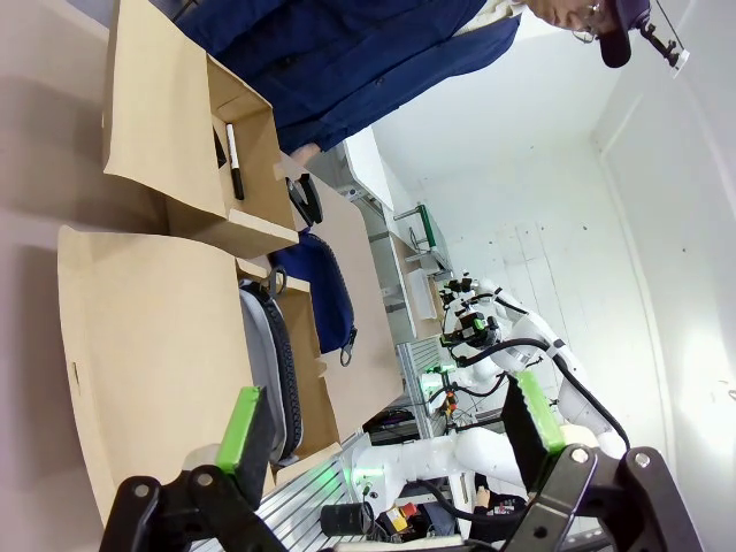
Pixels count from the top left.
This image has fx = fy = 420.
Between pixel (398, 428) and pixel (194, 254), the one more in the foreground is pixel (194, 254).
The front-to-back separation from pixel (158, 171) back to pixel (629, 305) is 2.86m.
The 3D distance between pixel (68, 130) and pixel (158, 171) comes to 0.14m.
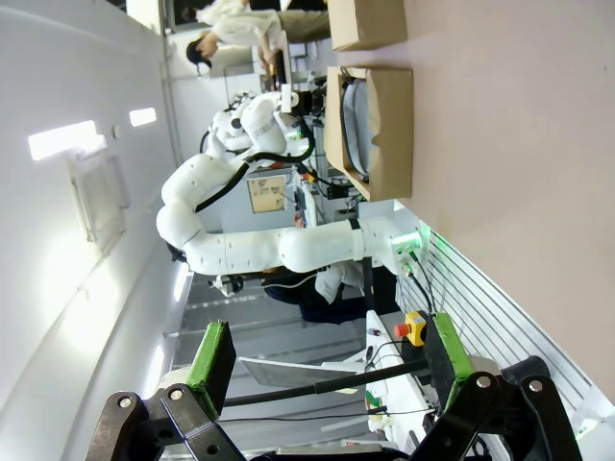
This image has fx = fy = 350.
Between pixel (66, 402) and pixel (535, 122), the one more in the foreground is pixel (535, 122).
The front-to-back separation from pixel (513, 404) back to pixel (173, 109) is 5.03m.
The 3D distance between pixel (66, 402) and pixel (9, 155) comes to 1.66m.
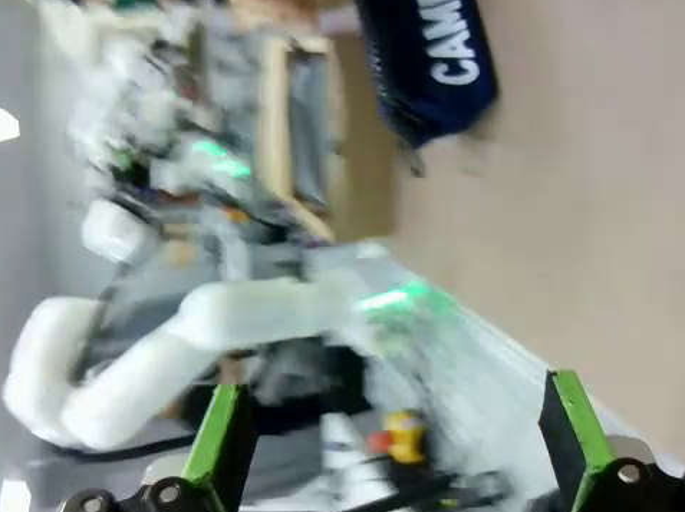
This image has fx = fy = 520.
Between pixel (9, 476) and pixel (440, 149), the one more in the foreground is pixel (440, 149).
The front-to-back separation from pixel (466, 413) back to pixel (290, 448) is 2.79m.
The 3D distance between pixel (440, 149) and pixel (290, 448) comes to 3.45m.
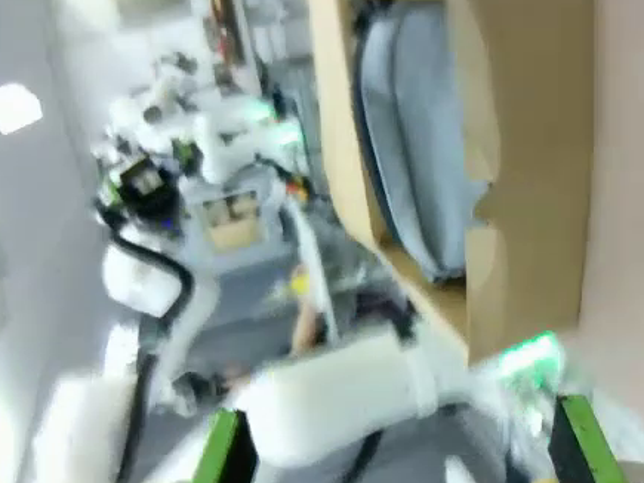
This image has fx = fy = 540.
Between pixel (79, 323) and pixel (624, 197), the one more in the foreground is pixel (624, 197).
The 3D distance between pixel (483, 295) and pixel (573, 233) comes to 0.07m.
